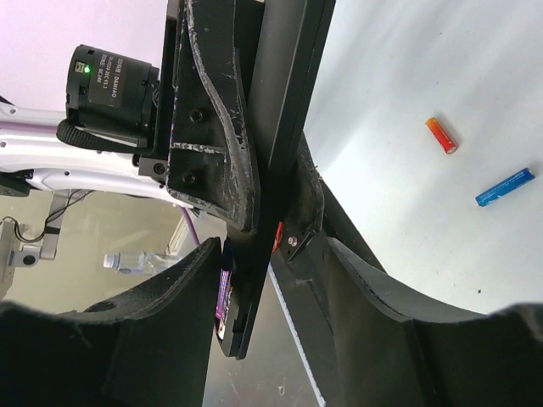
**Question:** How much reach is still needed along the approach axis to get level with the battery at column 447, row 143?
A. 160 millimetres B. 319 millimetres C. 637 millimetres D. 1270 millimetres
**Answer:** A

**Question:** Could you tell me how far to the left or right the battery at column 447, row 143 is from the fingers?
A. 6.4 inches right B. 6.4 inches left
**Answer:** A

